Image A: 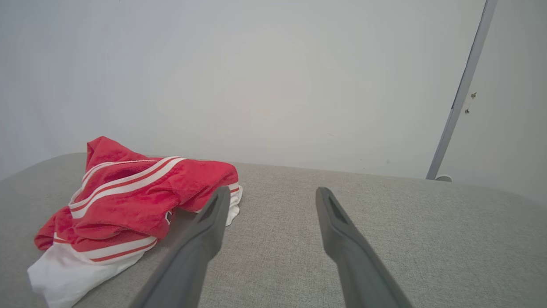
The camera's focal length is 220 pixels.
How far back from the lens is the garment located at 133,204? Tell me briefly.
Around 207 millimetres.
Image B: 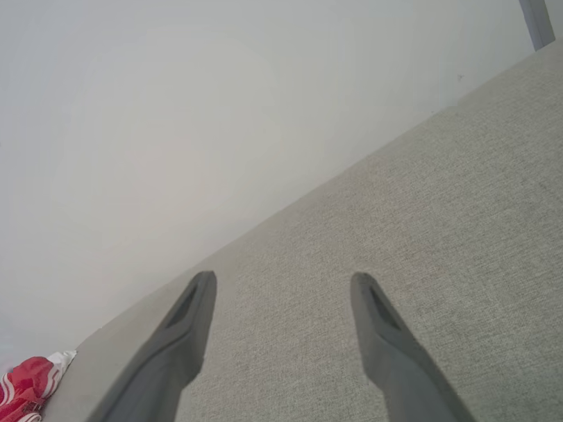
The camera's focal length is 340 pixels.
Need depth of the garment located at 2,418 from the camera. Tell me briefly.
Approximately 433 millimetres.
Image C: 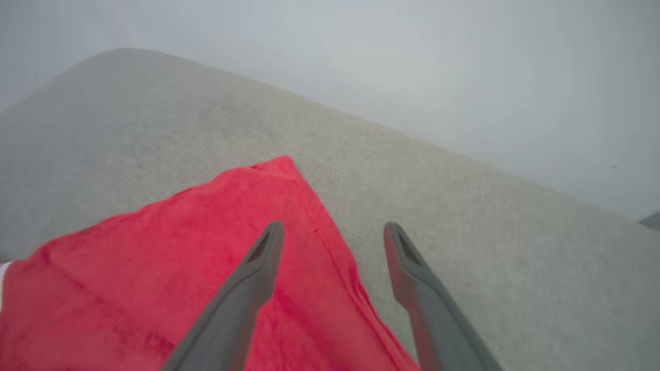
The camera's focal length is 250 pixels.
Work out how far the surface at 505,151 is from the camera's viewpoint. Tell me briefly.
387 millimetres, roughly.
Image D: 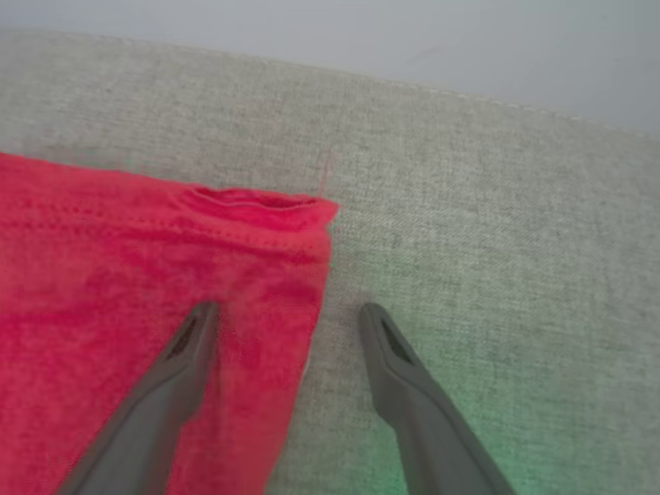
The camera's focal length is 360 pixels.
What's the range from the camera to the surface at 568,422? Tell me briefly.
That's 114 millimetres.
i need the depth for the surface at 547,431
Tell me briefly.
Its depth is about 112 millimetres.
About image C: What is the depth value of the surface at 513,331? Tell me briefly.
Its depth is about 183 millimetres.
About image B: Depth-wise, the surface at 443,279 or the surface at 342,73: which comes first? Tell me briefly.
the surface at 443,279
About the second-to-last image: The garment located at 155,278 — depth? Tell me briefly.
About 197 millimetres.
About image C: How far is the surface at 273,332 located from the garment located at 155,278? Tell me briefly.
Approximately 103 millimetres.
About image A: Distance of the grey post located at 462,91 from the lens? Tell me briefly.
491 millimetres, roughly.
